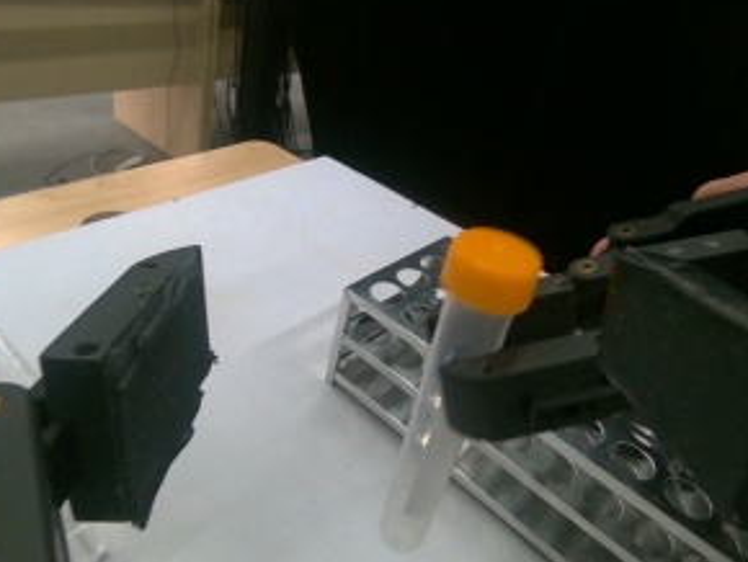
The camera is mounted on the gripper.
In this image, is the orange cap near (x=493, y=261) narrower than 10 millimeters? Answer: no
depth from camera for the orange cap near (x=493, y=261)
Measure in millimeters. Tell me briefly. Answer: Roughly 122 millimeters from the viewpoint.
